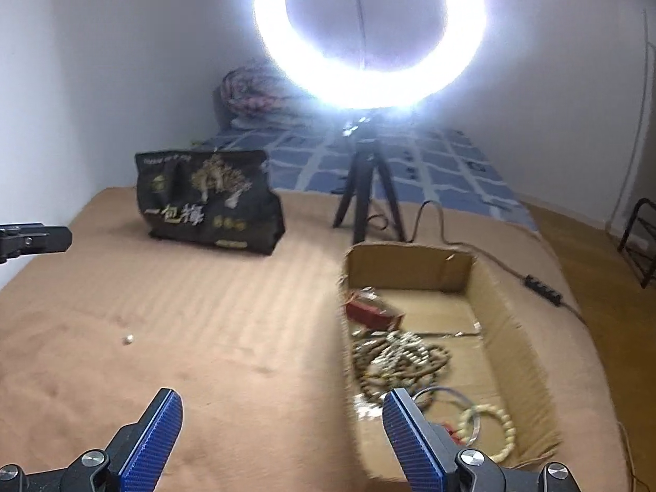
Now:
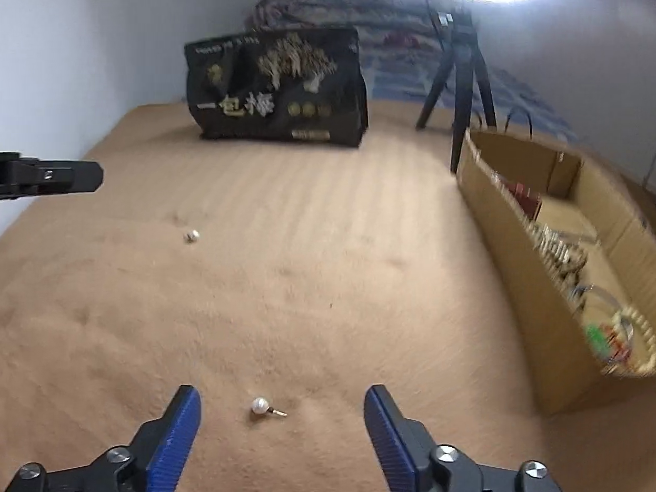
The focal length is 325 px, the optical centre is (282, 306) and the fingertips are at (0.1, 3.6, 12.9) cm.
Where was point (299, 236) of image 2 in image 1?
[199, 346]
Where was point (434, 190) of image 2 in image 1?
[319, 300]
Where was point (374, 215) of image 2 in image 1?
[260, 328]
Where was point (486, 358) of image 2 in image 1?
[313, 449]
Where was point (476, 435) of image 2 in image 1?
out of view
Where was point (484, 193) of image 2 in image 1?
[343, 311]
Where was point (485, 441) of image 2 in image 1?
out of view
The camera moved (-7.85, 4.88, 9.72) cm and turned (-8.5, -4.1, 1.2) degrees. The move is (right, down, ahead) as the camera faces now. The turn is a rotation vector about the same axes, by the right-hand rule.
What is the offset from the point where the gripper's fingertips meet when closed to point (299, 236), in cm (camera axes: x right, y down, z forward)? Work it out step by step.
Same point in image 1: (199, 346)
Lens distortion: small
Without the rotation = (199, 346) rotated by (8.5, 4.1, -1.2) degrees = (224, 299)
Parallax in x = 224 - 299 = -75 px
Pixels from centre = 224 - 282 = -58 px
Depth = (focal length × move right - pixels from centre × move ahead) / parallax = (325 × (-7.85) - (-58) × 9.72) / (-75) = (-2551.25 - (-563.76)) / (-75) = -1987.49 / (-75) = 26.5 cm
Right of the camera = (x - centre x) × depth / focal length = (299 - 282) × 26.5 / 325 = 1.4 cm
Down from the camera = (y - centre y) × depth / focal length = (236 - 306) × 26.5 / 325 = -5.7 cm
From the fingertips = (right, down, depth) - fingertips = (1.4, -5.7, 26.5) - (0.1, 3.6, 12.9) = (1.3, -9.3, 13.6) cm
Between the fingers? no
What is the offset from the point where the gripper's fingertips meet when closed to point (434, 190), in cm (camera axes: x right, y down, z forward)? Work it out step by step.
Same point in image 1: (319, 300)
Lens distortion: too large to triangulate
Depth ≈ 28.2 cm
Right of the camera ≈ 15.1 cm
Down from the camera ≈ -11.4 cm
From the fingertips = (right, down, depth) - fingertips = (15.1, -11.4, 28.2) - (0.1, 3.6, 12.9) = (15.0, -15.0, 15.3) cm
Between the fingers? no
